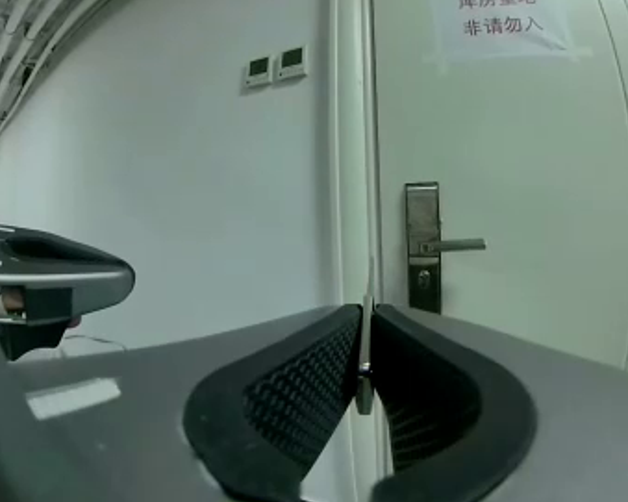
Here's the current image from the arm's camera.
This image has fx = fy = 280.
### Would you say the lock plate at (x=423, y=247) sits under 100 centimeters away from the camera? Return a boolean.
true

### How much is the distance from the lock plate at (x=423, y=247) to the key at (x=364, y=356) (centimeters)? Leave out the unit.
47.1

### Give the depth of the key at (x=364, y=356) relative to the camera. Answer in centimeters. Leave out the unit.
10.5

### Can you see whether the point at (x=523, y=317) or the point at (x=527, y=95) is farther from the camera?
point at (x=523, y=317)

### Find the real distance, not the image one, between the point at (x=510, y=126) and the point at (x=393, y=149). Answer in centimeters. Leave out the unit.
24.4

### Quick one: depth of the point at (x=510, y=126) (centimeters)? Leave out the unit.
41.2

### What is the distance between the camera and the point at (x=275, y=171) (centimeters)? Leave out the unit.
68.0

